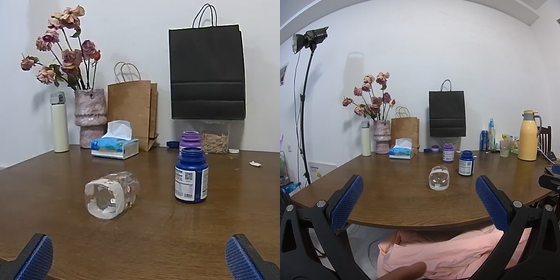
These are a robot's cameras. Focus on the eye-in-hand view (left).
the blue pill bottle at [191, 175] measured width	2.4 inches
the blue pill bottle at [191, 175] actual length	4.1 inches
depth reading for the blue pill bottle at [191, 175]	17.7 inches
